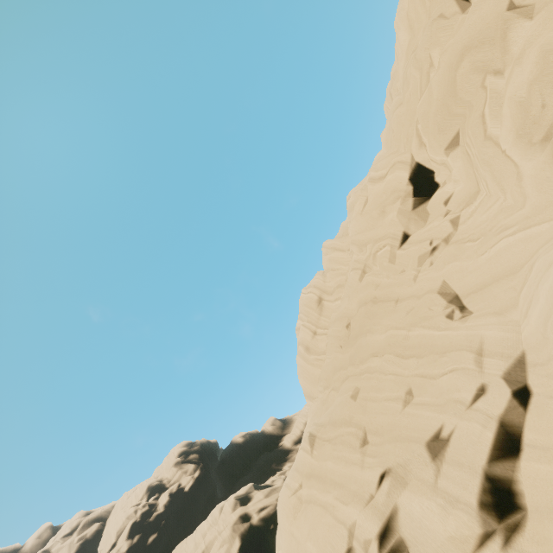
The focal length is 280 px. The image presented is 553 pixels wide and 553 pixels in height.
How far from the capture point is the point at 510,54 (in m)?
10.0

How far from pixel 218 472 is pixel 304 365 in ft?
227

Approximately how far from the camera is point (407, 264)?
16.0 m

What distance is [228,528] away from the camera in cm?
4478

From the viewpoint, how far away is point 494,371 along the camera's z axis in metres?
8.90

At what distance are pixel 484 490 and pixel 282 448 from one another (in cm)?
8039

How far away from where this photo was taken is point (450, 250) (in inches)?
552

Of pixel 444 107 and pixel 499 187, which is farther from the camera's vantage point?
pixel 444 107

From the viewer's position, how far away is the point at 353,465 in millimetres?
10555

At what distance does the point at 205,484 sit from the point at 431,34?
8382cm

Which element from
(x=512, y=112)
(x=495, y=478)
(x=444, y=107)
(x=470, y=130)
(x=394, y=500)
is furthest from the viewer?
(x=444, y=107)

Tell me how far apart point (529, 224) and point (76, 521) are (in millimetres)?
103695

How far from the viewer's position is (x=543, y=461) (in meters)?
7.36

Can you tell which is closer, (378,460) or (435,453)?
(435,453)

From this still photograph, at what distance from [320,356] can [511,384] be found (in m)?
15.1

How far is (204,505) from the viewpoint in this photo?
62.4 m

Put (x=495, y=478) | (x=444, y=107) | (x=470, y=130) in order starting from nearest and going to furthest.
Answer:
(x=495, y=478), (x=470, y=130), (x=444, y=107)

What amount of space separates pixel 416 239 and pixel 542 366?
901 centimetres

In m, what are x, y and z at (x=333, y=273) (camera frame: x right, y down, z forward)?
(5.23, -0.28, 25.55)

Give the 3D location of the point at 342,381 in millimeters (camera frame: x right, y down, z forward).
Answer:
(3836, 6093, 16047)

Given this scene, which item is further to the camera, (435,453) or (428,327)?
(428,327)

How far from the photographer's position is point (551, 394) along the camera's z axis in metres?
7.74

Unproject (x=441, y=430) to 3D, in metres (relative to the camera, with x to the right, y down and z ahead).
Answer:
(5.47, 5.10, 9.15)
